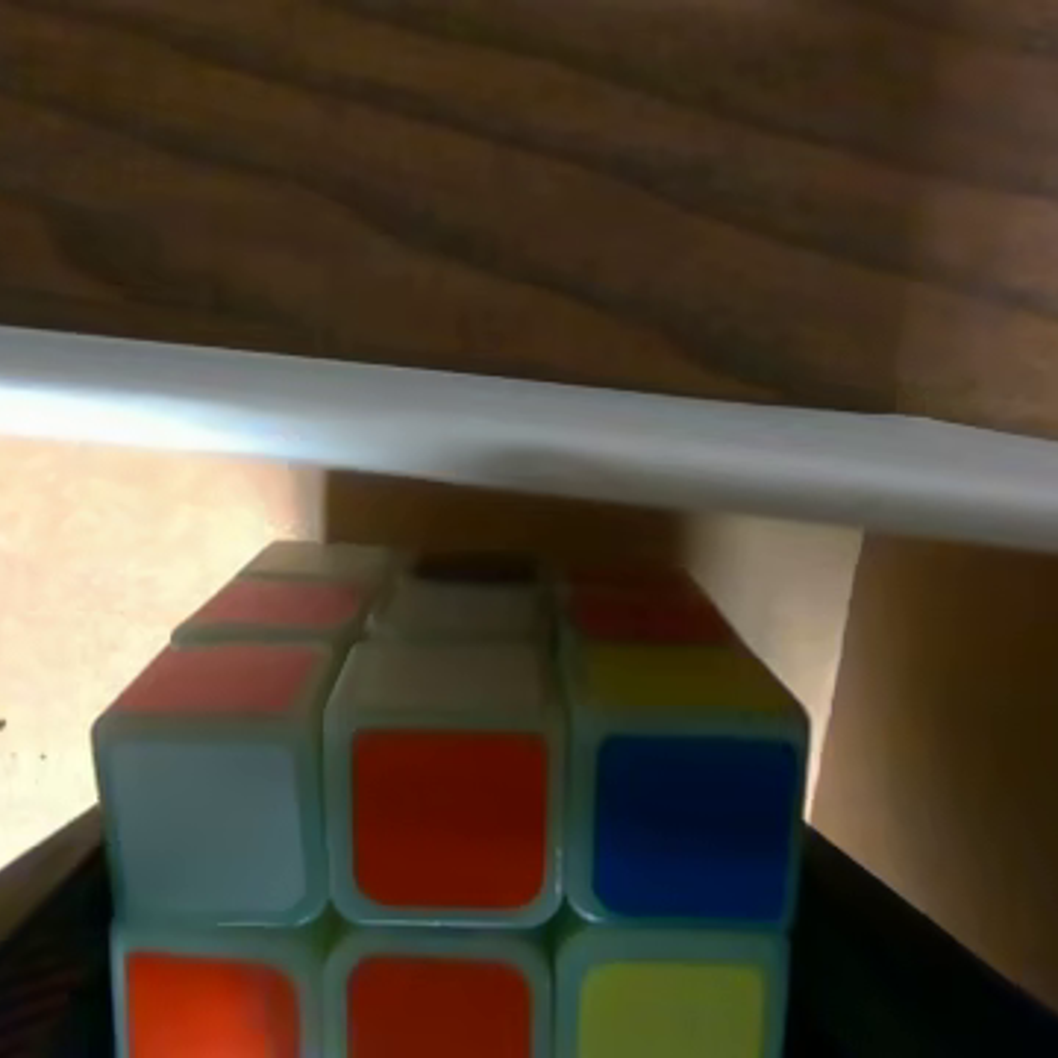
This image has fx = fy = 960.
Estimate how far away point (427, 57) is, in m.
0.14
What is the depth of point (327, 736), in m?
0.07
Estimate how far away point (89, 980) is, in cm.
8.1
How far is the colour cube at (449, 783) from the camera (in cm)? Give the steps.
True size ≈ 1.8 cm
Edge pixels: (327, 783), (559, 783)
Size in the image = 559 - 327 = 232 px
Depth = focal length · true size / size in the image = 960 · 1.8 / 232 = 7.4 cm
